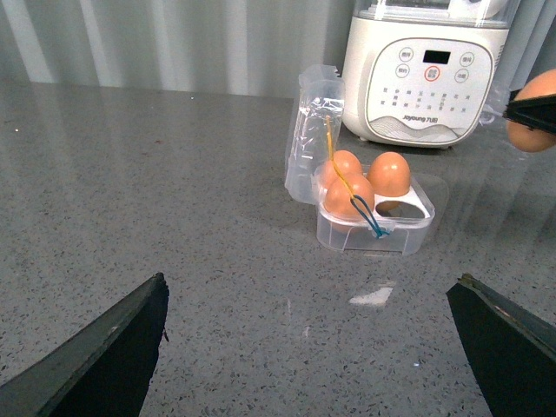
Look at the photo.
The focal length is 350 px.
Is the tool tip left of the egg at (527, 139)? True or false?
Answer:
true
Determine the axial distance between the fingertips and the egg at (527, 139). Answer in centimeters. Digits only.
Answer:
16.7
